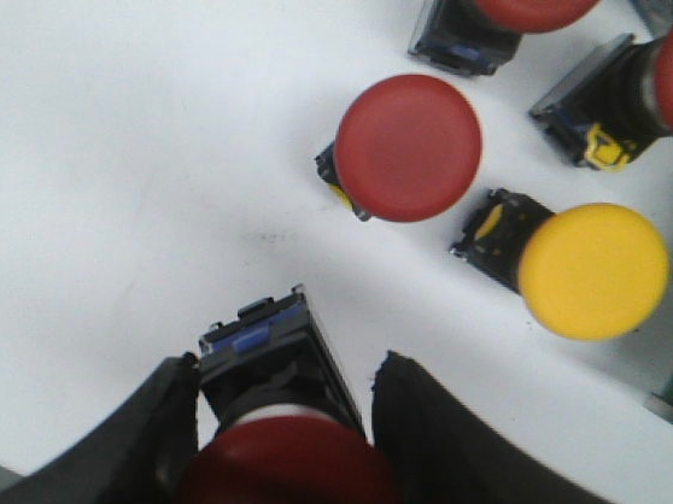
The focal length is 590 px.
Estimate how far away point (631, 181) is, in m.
0.230
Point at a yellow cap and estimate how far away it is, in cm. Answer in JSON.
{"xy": [594, 264], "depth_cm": 16.0}
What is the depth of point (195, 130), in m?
0.230
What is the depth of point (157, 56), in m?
0.225
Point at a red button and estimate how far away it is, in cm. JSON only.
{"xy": [409, 141], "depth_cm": 15.5}
